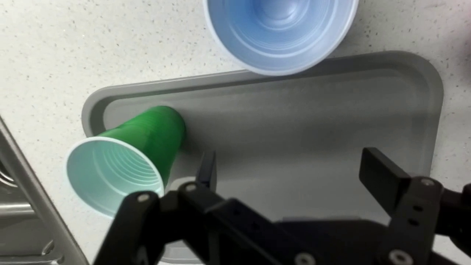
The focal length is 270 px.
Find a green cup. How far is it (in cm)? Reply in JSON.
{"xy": [118, 162], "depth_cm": 29.4}
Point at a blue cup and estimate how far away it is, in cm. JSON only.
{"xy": [278, 35], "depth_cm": 25.6}
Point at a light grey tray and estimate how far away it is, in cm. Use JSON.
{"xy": [287, 126], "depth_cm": 32.3}
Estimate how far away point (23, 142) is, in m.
0.389
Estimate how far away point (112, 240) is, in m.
0.084
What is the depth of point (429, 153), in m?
0.305
